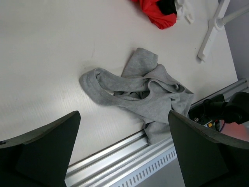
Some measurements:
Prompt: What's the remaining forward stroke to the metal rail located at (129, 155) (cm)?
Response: 5.2 centimeters

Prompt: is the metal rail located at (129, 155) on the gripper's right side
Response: yes

